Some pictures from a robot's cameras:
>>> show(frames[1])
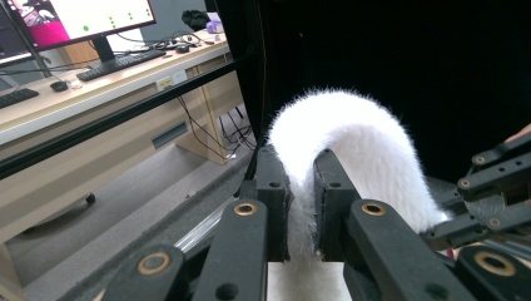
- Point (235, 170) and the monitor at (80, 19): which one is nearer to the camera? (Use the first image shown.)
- The monitor at (80, 19).
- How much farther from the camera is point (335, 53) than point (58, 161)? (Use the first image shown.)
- ~0.21 m.
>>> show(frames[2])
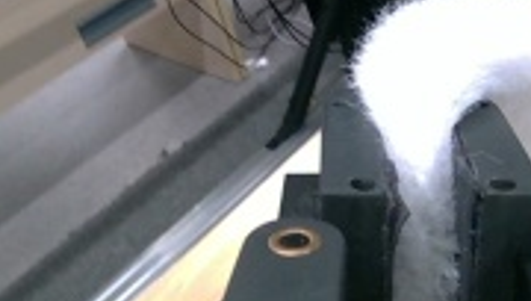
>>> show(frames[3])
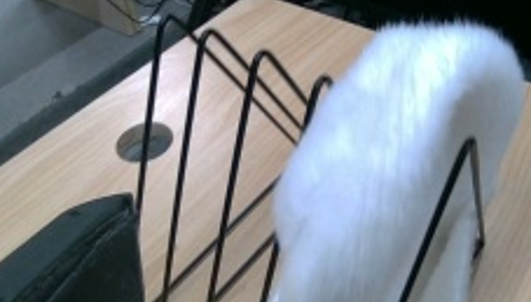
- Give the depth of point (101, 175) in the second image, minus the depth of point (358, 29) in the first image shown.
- 0.53 m.
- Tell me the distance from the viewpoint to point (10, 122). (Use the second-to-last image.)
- ~2.02 m.
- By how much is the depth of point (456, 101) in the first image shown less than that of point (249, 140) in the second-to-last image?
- 0.58 m.
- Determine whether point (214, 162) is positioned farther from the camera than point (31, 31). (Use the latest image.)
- No.
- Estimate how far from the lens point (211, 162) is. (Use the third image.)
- ~0.43 m.
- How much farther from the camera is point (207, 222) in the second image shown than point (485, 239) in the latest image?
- 1.15 m.
